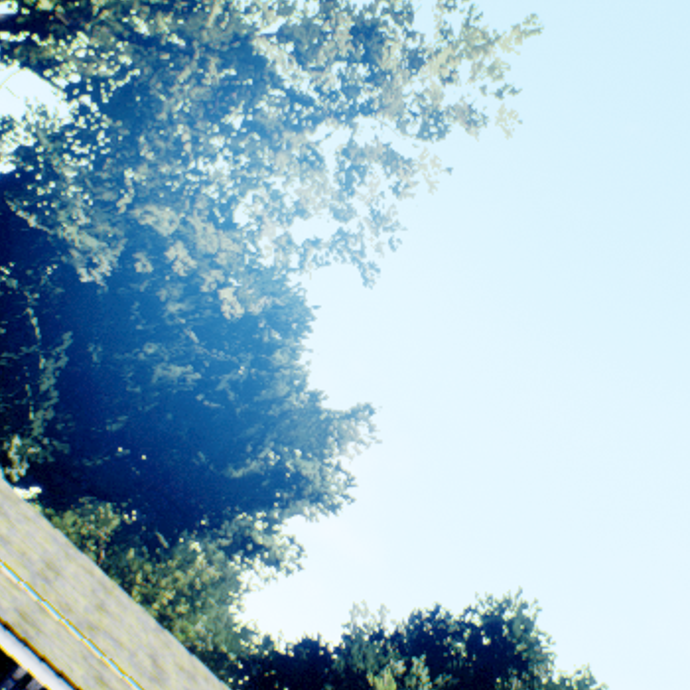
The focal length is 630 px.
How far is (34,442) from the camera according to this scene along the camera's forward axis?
147 ft

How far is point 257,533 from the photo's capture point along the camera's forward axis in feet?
160

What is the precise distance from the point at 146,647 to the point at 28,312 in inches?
1104

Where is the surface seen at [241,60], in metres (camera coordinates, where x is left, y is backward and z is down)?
(1.89, -11.77, -5.32)

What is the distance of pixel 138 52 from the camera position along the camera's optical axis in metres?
12.8

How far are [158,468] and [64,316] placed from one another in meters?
13.0

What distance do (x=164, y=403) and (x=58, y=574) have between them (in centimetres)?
2747

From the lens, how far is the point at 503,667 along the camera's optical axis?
54.0m

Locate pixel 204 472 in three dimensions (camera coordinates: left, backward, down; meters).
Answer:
(10.91, -51.36, 9.98)

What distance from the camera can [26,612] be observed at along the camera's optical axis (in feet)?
55.0

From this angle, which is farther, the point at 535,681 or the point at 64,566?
the point at 535,681

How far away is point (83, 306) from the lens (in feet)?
163

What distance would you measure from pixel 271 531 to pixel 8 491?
29339mm

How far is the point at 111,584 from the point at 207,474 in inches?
905

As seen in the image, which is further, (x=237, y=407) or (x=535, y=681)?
(x=535, y=681)

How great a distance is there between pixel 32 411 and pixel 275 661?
104 ft

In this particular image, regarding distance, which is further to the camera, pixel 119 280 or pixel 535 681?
pixel 535 681

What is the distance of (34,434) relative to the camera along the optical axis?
4139 centimetres

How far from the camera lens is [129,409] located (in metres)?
46.9

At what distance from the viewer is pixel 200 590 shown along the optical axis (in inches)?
3042

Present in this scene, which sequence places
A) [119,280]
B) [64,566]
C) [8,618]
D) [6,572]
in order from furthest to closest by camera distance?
[119,280] > [64,566] > [6,572] > [8,618]

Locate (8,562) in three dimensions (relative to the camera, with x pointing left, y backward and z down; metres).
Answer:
(9.15, -18.44, 5.97)

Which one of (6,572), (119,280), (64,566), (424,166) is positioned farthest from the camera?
(119,280)
